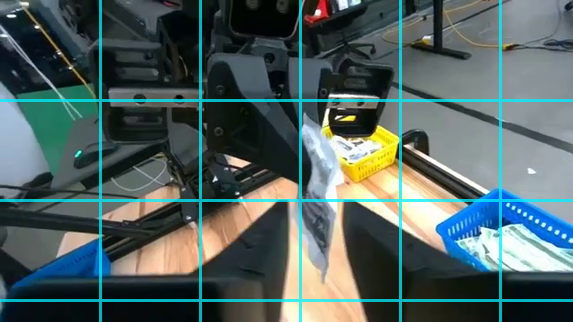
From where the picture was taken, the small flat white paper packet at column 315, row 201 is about 4.6 in away.
